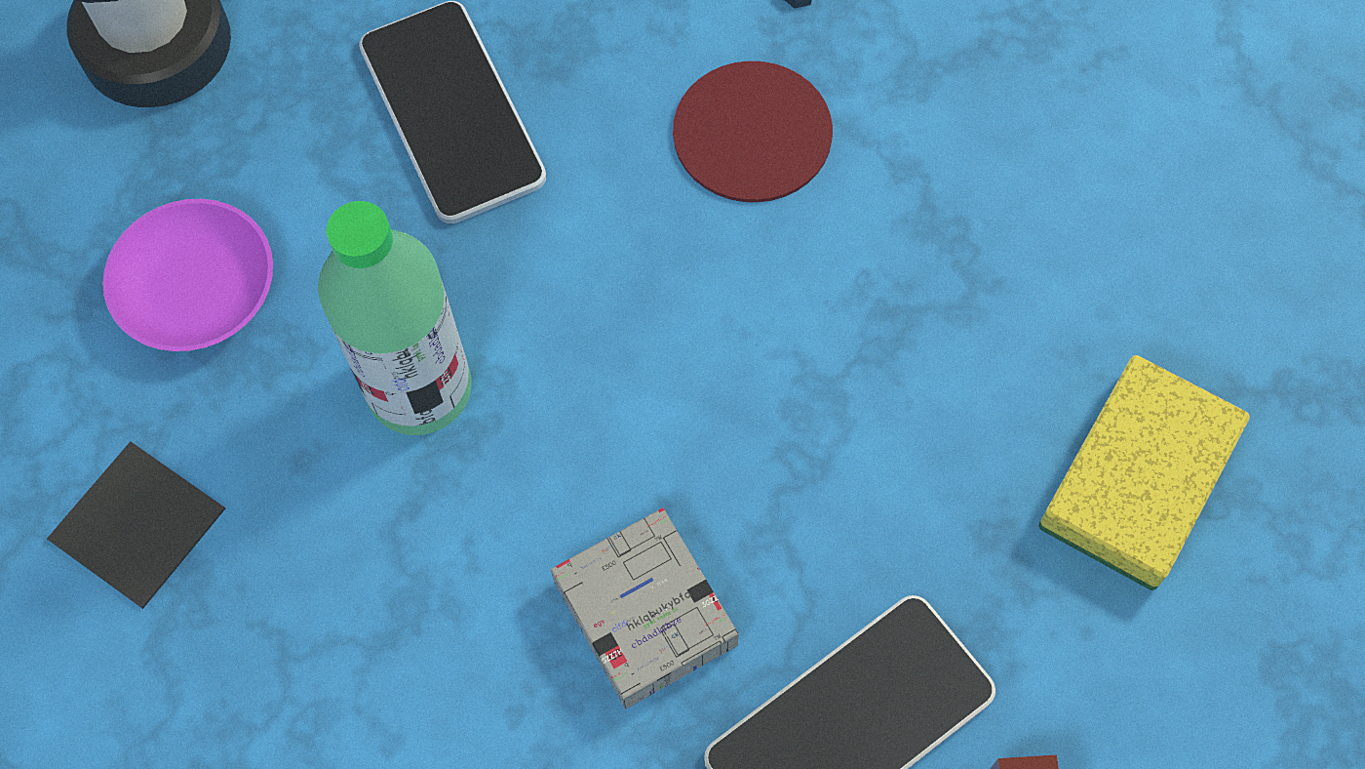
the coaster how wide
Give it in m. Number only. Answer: 0.098
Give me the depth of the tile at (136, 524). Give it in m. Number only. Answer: 1.002
